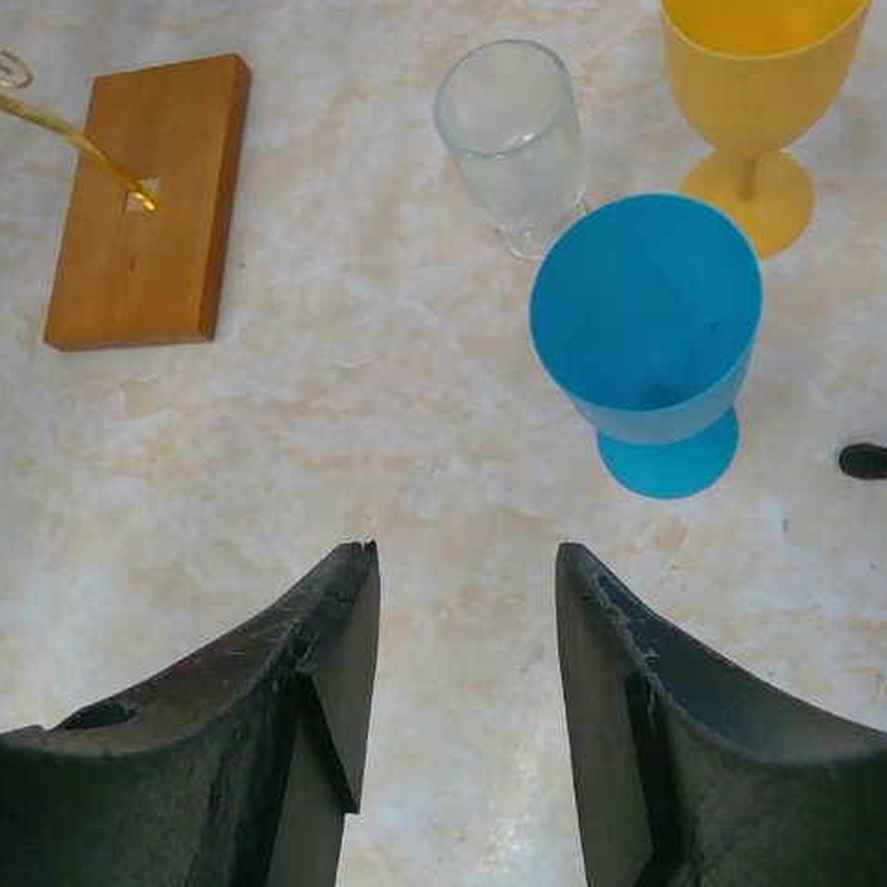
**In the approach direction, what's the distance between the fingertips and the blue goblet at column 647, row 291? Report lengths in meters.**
0.184 m

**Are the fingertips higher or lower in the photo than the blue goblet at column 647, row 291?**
lower

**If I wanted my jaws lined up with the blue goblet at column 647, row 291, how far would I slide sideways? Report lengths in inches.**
2.9 in right

